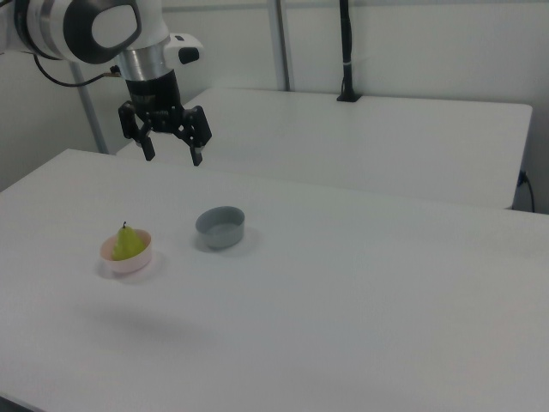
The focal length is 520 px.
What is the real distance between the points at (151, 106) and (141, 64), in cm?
7.1
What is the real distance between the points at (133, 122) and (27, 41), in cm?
22.6
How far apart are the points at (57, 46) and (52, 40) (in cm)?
0.9
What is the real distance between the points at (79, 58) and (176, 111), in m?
0.19
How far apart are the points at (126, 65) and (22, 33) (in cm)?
13.7
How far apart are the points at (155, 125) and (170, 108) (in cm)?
4.9
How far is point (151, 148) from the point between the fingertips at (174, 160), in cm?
4.7
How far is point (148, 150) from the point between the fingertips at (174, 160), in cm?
4.7
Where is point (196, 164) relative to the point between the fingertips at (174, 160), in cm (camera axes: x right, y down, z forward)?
4.2, 0.9, -2.5
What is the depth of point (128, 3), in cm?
66.6
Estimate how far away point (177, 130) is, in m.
0.83
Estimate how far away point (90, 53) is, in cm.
65.3
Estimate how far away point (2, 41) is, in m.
0.67
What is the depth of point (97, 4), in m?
0.64
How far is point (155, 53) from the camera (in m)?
0.74
